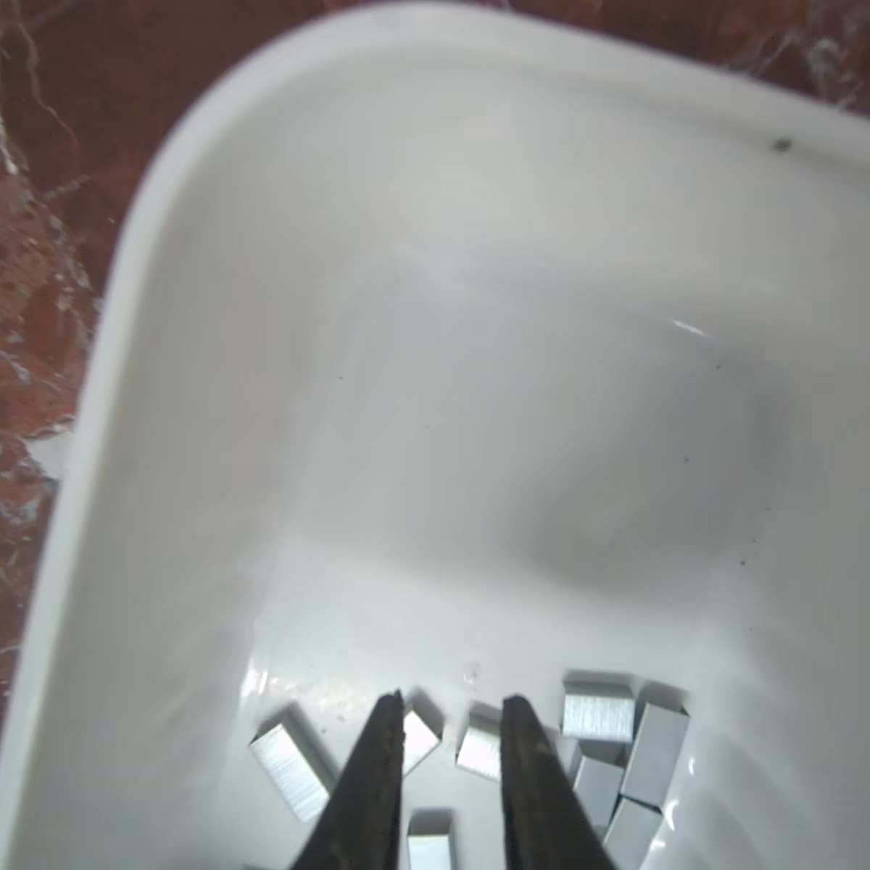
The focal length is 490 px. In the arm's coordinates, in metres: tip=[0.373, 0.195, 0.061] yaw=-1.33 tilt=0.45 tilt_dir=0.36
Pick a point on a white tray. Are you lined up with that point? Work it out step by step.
White tray: at (587, 360)
Spot straight below the gripper: (450, 621)
Error right in the image ~ 0.039 m
Error up in the image ~ 0.070 m
Image right, in the arm's axes = (cos(yaw), sin(yaw)) = (cos(-1.33), sin(-1.33)) = (0.238, -0.971)
Image up, in the arm's axes = (-sin(yaw), cos(yaw)) = (0.971, 0.238)
Move = error right * image right + error up * image up = 0.039 * (0.238, -0.971) + 0.070 * (0.971, 0.238) = (0.077, -0.021) m
New position = tip + move = (0.373, 0.195) + (0.077, -0.021) = (0.450, 0.174) m
Distance to move = sqrt(0.077**2 + (-0.021)**2) = 0.080 m
Lined up (within 0.02 m)? 0.080 >= 0.02, so no
